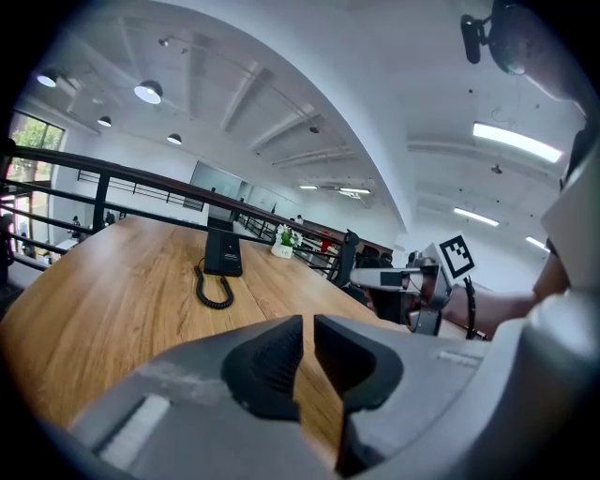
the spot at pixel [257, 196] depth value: 19.2 ft
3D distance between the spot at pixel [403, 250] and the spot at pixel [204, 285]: 16.6 ft
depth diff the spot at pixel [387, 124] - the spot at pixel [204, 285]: 4.1 ft
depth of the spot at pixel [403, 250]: 13.1 ft
